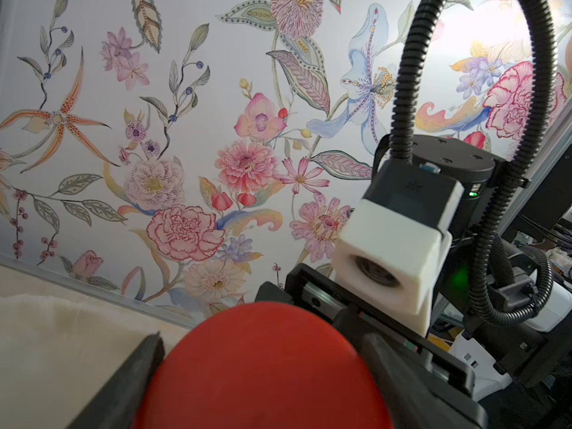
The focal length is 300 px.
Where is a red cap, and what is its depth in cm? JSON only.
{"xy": [263, 385], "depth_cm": 7.6}
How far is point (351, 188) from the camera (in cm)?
64.1
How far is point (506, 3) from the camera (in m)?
0.546
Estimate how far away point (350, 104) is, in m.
0.584
